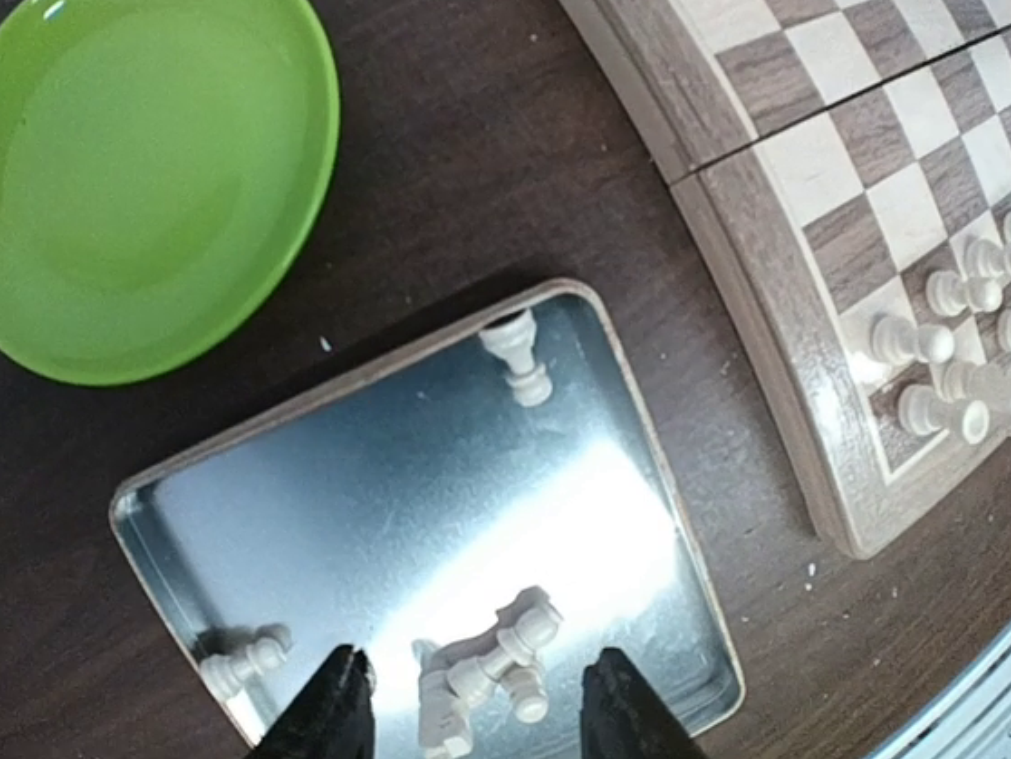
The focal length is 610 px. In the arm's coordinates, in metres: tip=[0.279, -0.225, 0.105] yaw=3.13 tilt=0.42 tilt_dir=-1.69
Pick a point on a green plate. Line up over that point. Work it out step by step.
Green plate: at (142, 134)
Spot straight below the gripper: (463, 528)
Offset right in the image: about -0.105 m
Offset up in the image: about 0.125 m
Image right, in the arm's axes = (cos(yaw), sin(yaw)) = (cos(3.13), sin(3.13)) = (-1.000, 0.012)
Image up, in the arm's axes = (-sin(yaw), cos(yaw)) = (-0.012, -1.000)
Move = offset right * image right + offset up * image up = -0.105 * (-1.000, 0.012) + 0.125 * (-0.012, -1.000) = (0.103, -0.126) m
Goal = tip + move = (0.279, -0.225) + (0.103, -0.126) = (0.382, -0.351) m
Distance to move = sqrt(0.103^2 + (-0.126)^2) = 0.163 m
Lined up to begin with (within 0.02 m)? 0.163 >= 0.02, so no
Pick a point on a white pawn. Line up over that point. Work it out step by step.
White pawn: at (923, 413)
Spot straight below the gripper: (463, 528)
Offset right in the image: about 0.146 m
Offset up in the image: about 0.036 m
Image right, in the arm's axes = (cos(yaw), sin(yaw)) = (cos(3.13), sin(3.13)) = (-1.000, 0.012)
Image up, in the arm's axes = (-sin(yaw), cos(yaw)) = (-0.012, -1.000)
Move = offset right * image right + offset up * image up = 0.146 * (-1.000, 0.012) + 0.036 * (-0.012, -1.000) = (-0.146, -0.034) m
Goal = tip + move = (0.279, -0.225) + (-0.146, -0.034) = (0.133, -0.259) m
Distance to move = sqrt((-0.146)^2 + (-0.034)^2) = 0.150 m
Lined up to begin with (within 0.02 m)? 0.150 >= 0.02, so no
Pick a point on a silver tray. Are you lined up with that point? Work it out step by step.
Silver tray: at (388, 506)
Spot straight below the gripper: (463, 528)
Offset right in the image: about -0.023 m
Offset up in the image: about 0.007 m
Image right, in the arm's axes = (cos(yaw), sin(yaw)) = (cos(3.13), sin(3.13)) = (-1.000, 0.012)
Image up, in the arm's axes = (-sin(yaw), cos(yaw)) = (-0.012, -1.000)
Move = offset right * image right + offset up * image up = -0.023 * (-1.000, 0.012) + 0.007 * (-0.012, -1.000) = (0.023, -0.007) m
Goal = tip + move = (0.279, -0.225) + (0.023, -0.007) = (0.302, -0.232) m
Distance to move = sqrt(0.023^2 + (-0.007)^2) = 0.024 m
Lined up (within 0.02 m)? 0.024 >= 0.02, so no
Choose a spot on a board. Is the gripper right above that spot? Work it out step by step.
Board: at (863, 38)
Spot straight below the gripper: (463, 528)
Offset right in the image: about 0.136 m
Offset up in the image: about 0.164 m
Image right, in the arm's axes = (cos(yaw), sin(yaw)) = (cos(3.13), sin(3.13)) = (-1.000, 0.012)
Image up, in the arm's axes = (-sin(yaw), cos(yaw)) = (-0.012, -1.000)
Move = offset right * image right + offset up * image up = 0.136 * (-1.000, 0.012) + 0.164 * (-0.012, -1.000) = (-0.138, -0.162) m
Goal = tip + move = (0.279, -0.225) + (-0.138, -0.162) = (0.141, -0.387) m
Distance to move = sqrt((-0.138)^2 + (-0.162)^2) = 0.213 m
Lined up (within 0.02 m)? 0.213 >= 0.02, so no
